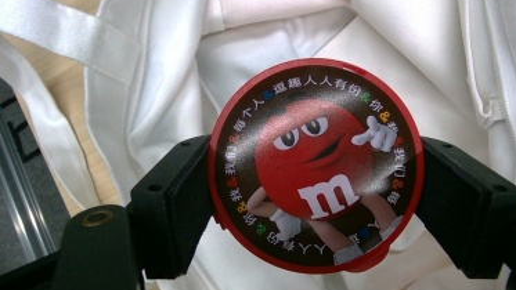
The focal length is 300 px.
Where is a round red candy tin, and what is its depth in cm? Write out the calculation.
Location: (316, 159)
Edge pixels: (316, 58), (316, 272)
Size in pixels = 272 - 58 = 214 px
Real size ≈ 6.4 cm
Depth = focal length × real size / size in pixels = 300 × 6.4 / 214 = 9.0 cm
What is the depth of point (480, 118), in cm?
15.9
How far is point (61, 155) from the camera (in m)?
0.236
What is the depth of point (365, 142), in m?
0.090
